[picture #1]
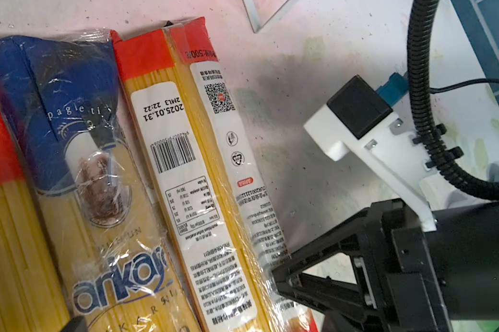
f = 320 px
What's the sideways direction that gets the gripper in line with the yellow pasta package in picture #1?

left

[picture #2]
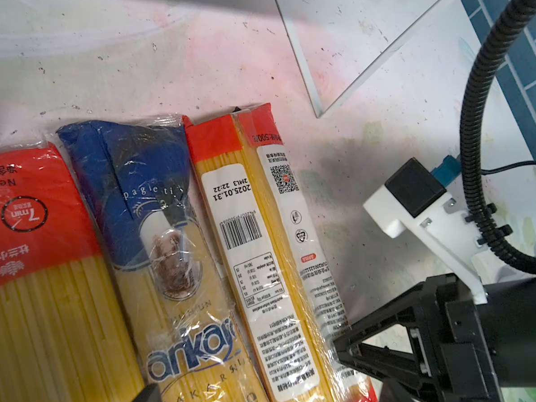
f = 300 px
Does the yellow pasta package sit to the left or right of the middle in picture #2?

left

